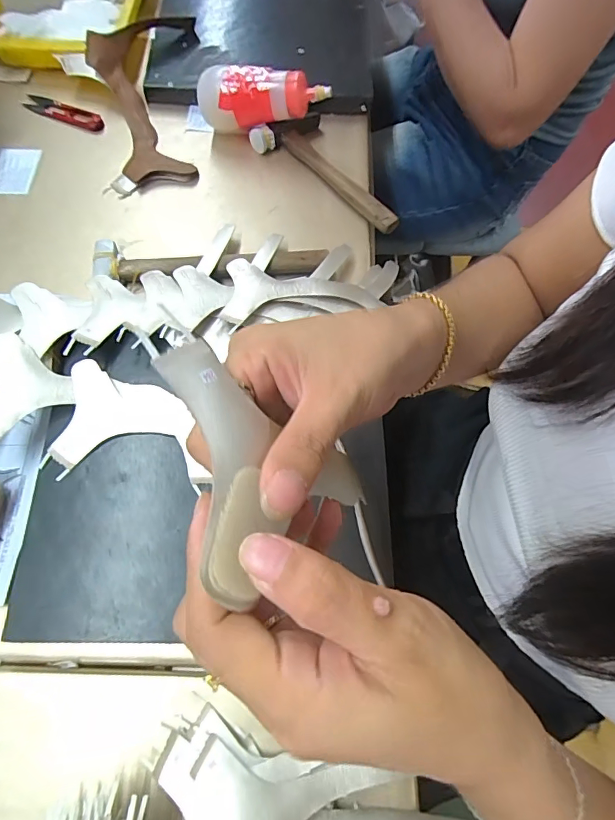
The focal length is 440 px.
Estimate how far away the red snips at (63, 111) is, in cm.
57.3
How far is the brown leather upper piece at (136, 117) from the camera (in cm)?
55.7
